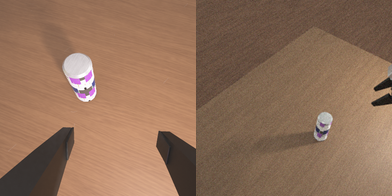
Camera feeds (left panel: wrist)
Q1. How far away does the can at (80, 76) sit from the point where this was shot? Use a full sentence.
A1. The distance between the camera and the can at (80, 76) comes out to 25.3 centimetres.

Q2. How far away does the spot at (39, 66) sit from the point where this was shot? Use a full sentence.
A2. The distance between the camera and the spot at (39, 66) comes out to 42.1 centimetres.

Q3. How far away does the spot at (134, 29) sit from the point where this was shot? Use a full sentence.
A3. The distance between the camera and the spot at (134, 29) comes out to 44.8 centimetres.

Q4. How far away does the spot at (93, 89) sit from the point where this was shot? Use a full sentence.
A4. The distance between the camera and the spot at (93, 89) comes out to 33.1 centimetres.

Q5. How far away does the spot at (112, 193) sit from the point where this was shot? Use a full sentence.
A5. The distance between the camera and the spot at (112, 193) comes out to 30.5 centimetres.

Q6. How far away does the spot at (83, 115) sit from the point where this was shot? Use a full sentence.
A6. The distance between the camera and the spot at (83, 115) comes out to 36.5 centimetres.

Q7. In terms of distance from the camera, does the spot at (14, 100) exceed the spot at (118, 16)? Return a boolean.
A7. false

